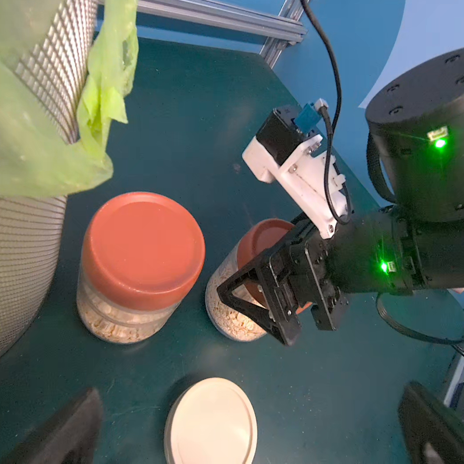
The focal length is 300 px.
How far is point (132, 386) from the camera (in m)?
0.248
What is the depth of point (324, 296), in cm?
20.8
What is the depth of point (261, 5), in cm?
61.6
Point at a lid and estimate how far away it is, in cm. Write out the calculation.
Position in the image: (142, 247)
Edges: (89, 226), (198, 276)
Size in the image = sqrt((198 - 89)^2 + (276 - 226)^2) = 120 px
Actual size: about 7.5 cm
Distance from the camera = focal length * actual size / size in the image = 300 * 7.5 / 120 = 18.8 cm
